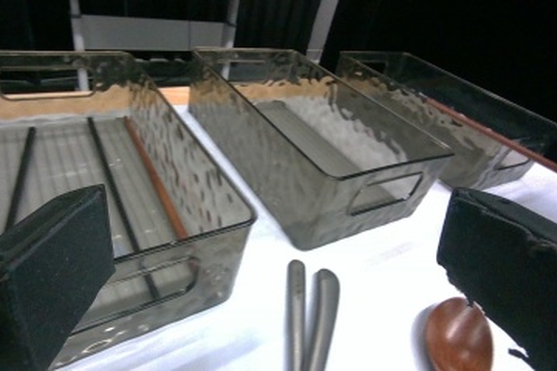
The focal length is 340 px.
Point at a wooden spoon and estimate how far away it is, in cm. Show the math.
Position in the image: (457, 340)
Endpoints: (424, 333), (491, 333)
Span in the image = 491 - 424 = 67 px
Physical span ≈ 4.5 cm
Depth = focal length · physical span / span in the image = 340 · 4.5 / 67 = 22.8 cm
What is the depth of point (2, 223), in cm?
24.3
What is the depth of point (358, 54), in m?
0.518
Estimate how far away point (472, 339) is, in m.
0.221
